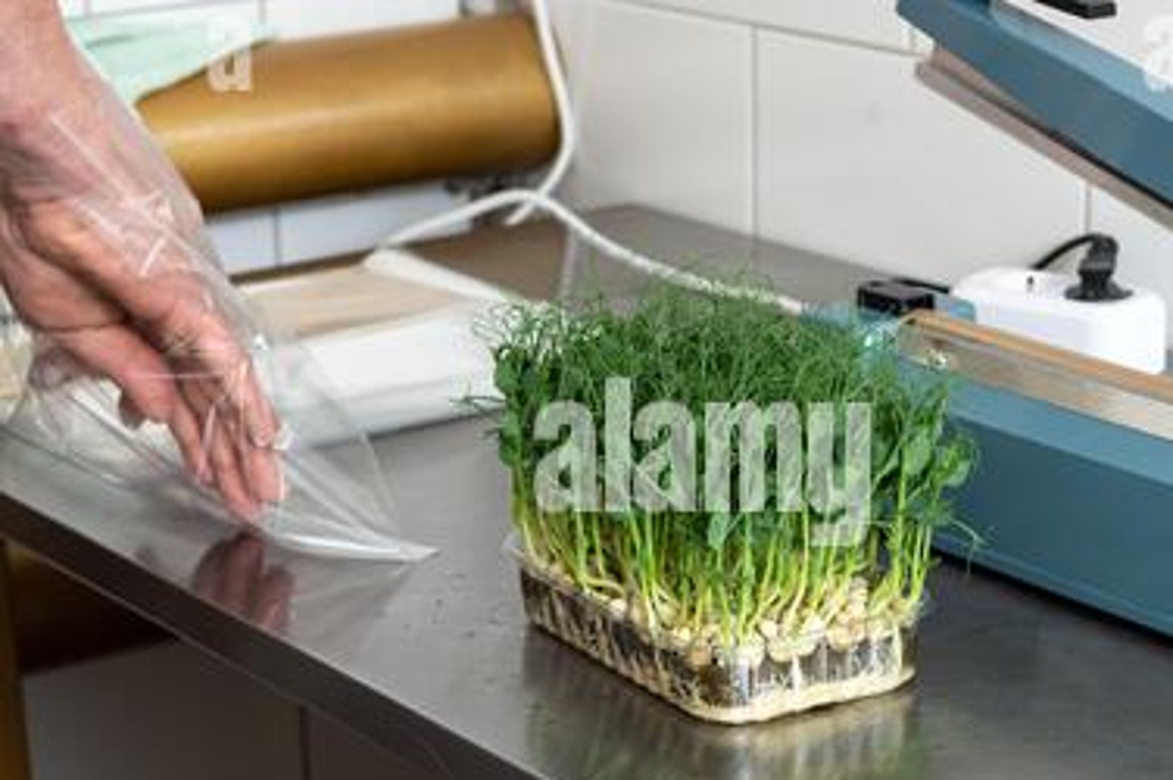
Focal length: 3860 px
### The surface at column 42, row 338 — depth?
roughly 6.9 feet

### Estimate how far from the lens the pea shoot microgreens at column 759, row 538 is.
roughly 5.9 feet

### Which has the larger distance to the camera, the microgreen tray at column 715, row 666 or the white power strip at column 1071, row 319?
the white power strip

### please estimate depth for the surface at column 675, row 332
roughly 6.1 feet

### Distance of the surface at column 101, row 223 from the lens?
roughly 6.6 feet

